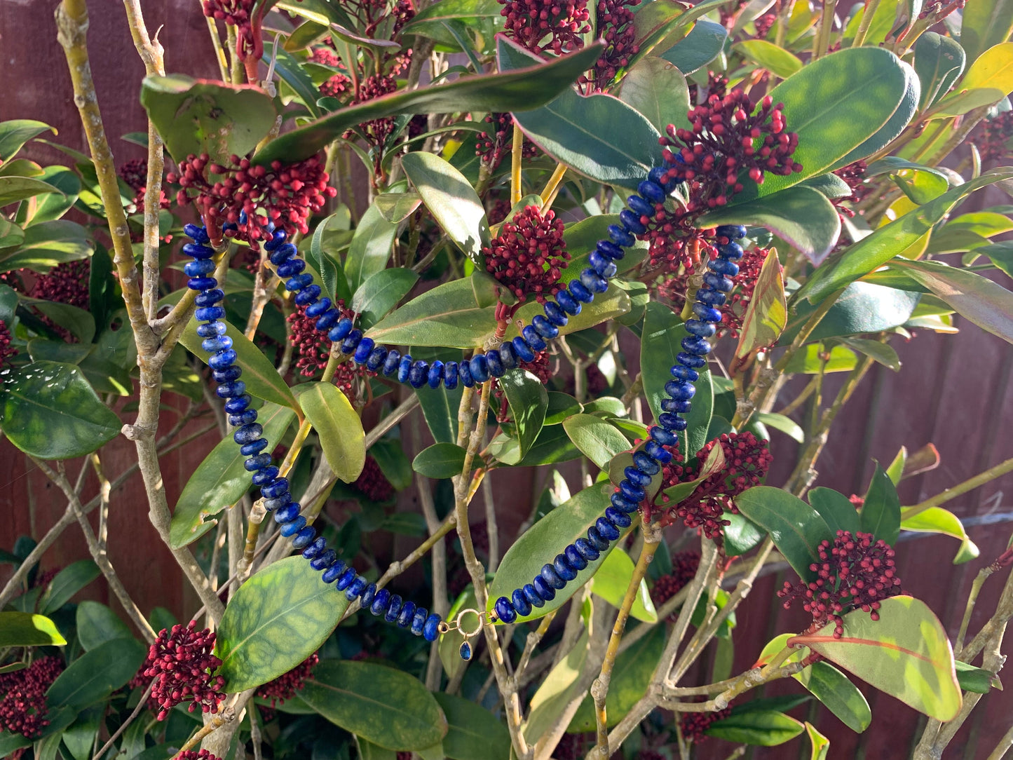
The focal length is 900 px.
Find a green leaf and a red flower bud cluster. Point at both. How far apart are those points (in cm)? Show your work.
Green leaf: pixel (439, 102), depth ≈ 21.2 cm
Red flower bud cluster: pixel (254, 193), depth ≈ 24.0 cm
Offset across the image ≈ 5.4 cm
Depth offset = 24.0 - 21.2 = 2.8 cm
Distance = √(offset across the image² + depth offset²) = √(5.4² + 2.8²) = 6.1 cm
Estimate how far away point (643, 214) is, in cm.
25.9
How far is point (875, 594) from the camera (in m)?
0.306
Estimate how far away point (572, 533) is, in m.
0.321
